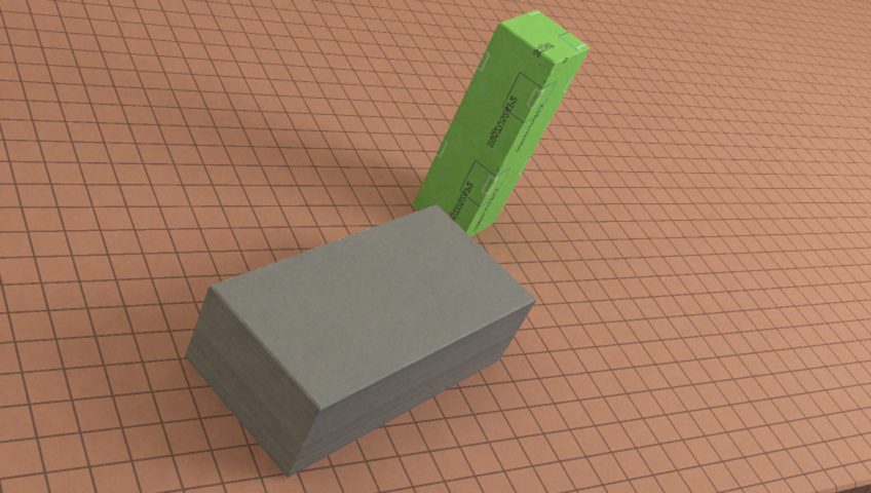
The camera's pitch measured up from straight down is 53°.
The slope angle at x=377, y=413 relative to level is 90°.
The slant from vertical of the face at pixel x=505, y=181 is 0°.
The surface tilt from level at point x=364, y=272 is 0°.
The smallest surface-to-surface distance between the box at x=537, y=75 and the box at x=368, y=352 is 4.5cm.
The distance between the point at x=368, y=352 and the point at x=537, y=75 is 17.7cm.
